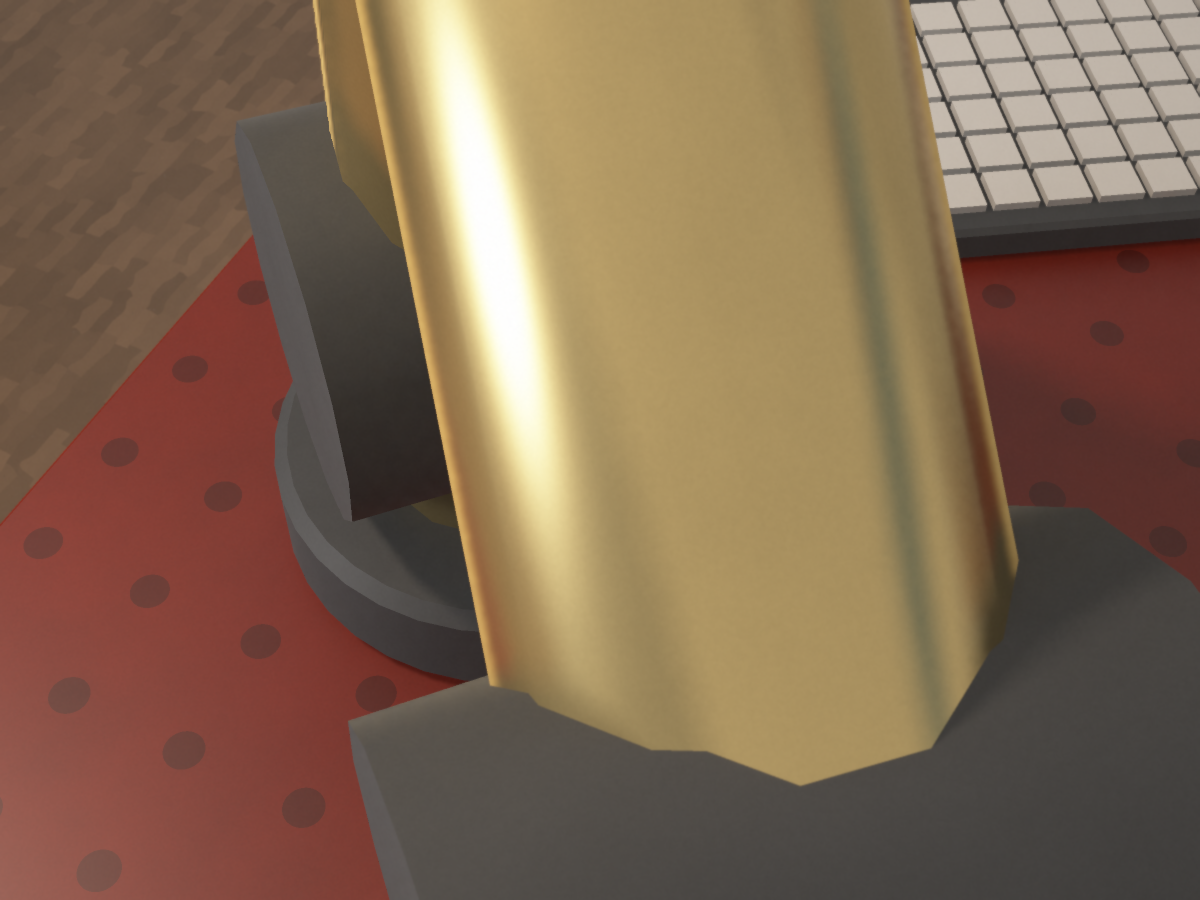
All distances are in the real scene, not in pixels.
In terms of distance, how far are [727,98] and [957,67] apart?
1.363 feet

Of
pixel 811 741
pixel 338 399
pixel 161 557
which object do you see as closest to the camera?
pixel 811 741

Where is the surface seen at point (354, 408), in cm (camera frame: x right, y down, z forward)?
(-5.4, -0.9, 33.9)

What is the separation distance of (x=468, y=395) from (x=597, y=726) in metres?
0.05

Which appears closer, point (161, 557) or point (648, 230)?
point (648, 230)

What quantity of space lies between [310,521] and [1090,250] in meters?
0.29

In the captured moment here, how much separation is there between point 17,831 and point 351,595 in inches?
4.10

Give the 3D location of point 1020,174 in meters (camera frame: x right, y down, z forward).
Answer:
(0.147, -0.096, 0.540)

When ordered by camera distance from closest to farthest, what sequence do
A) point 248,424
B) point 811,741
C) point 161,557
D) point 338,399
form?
point 811,741 < point 338,399 < point 161,557 < point 248,424

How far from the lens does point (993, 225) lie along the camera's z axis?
1.733ft

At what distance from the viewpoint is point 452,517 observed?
1.368ft

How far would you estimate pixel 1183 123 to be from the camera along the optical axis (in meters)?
0.56

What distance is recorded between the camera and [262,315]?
1.679 feet

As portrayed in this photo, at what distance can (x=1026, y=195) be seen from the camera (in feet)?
1.75

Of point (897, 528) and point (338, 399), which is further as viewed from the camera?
point (338, 399)

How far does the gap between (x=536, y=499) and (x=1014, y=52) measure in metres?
0.45

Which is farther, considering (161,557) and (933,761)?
(161,557)

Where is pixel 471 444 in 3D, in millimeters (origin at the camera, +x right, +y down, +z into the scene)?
(-17, -1, 207)

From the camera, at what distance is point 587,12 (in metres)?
0.19

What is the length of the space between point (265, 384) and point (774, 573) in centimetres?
33.4

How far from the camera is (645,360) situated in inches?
7.44

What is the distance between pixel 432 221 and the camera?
0.21 m

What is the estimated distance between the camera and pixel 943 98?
0.57 m
